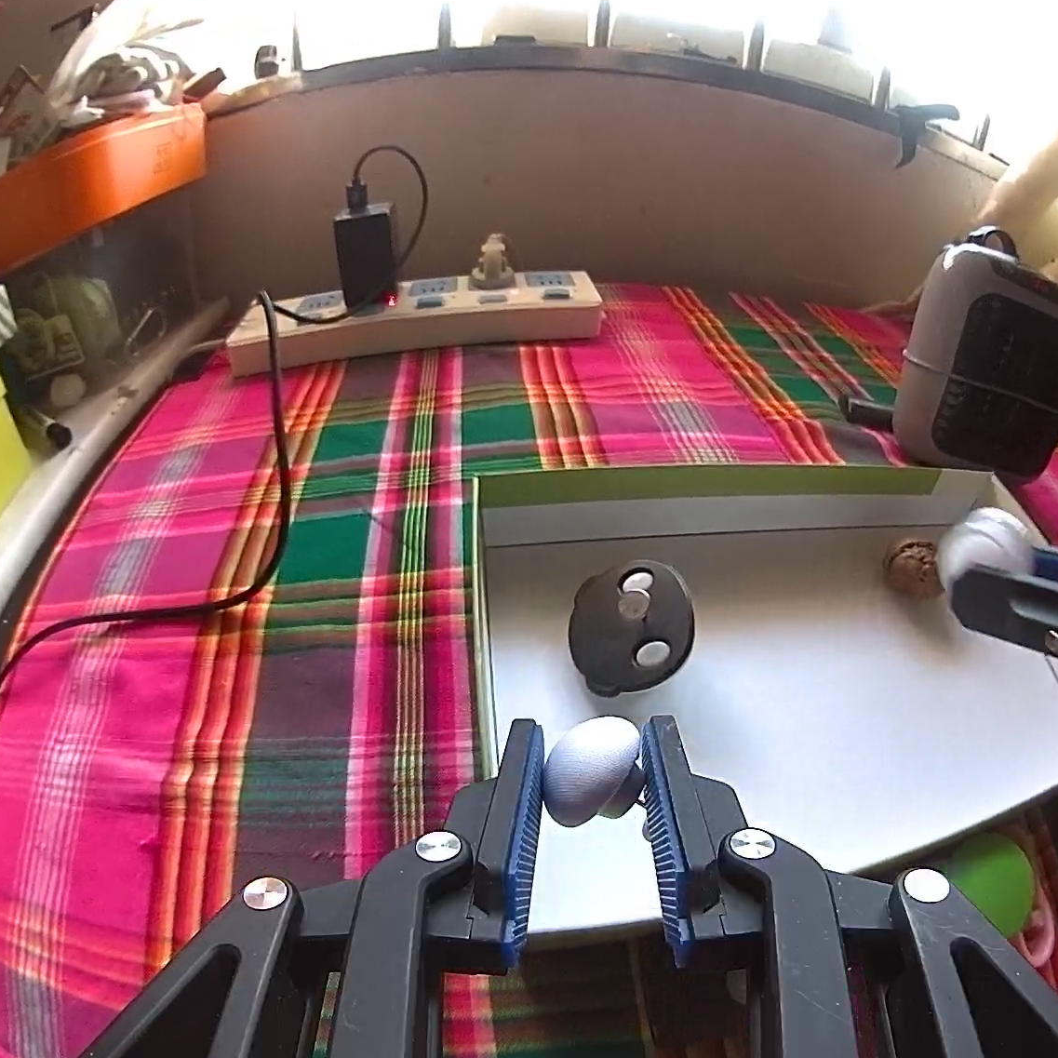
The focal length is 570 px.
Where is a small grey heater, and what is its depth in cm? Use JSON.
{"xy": [996, 357], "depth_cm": 22.2}
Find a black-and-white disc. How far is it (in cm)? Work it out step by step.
Location: (633, 629)
Opposite edges: (567, 638), (693, 616)
Size in pixels = sqrt((693 - 567)**2 + (638 - 616)**2) = 128 px
Physical size ~ 3.9 cm
Distance from the camera = focal length * physical size / size in pixels = 570 * 3.9 / 128 = 17.4 cm
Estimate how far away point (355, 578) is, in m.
0.20
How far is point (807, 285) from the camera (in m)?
0.48
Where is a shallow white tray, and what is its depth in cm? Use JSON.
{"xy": [823, 729], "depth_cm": 17.1}
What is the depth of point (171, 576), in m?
0.19
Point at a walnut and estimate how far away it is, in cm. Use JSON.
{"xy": [909, 567], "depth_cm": 19.9}
